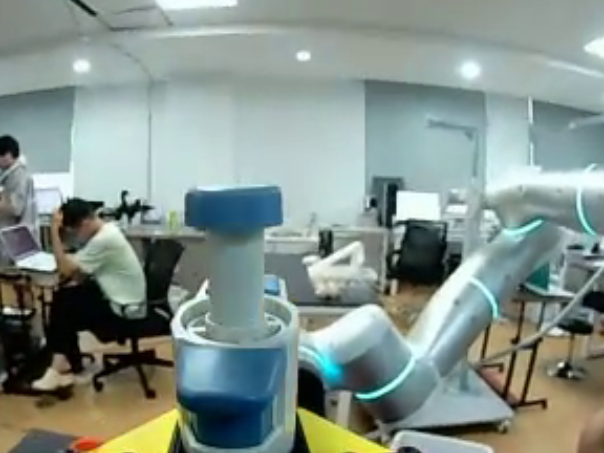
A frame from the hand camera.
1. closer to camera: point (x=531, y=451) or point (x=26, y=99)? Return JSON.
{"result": "point (x=531, y=451)"}
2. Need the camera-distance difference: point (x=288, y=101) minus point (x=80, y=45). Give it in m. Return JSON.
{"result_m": 1.77}
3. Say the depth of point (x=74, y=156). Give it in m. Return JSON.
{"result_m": 5.01}
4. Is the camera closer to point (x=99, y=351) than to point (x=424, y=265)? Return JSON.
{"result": true}
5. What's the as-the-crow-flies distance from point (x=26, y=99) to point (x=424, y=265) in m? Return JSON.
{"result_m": 5.25}
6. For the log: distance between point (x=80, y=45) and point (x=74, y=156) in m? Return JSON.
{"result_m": 1.97}
